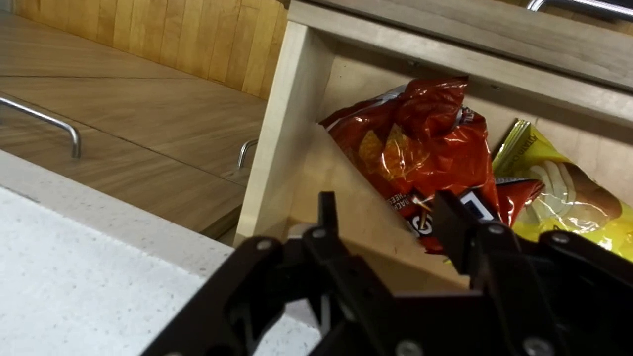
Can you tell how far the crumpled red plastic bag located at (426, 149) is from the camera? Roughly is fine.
23 cm

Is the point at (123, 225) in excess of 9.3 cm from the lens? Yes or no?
yes

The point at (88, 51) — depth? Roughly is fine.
87 cm

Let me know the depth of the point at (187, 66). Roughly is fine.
103 cm

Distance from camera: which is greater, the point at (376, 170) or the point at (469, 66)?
the point at (376, 170)

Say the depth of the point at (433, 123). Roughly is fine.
23 cm

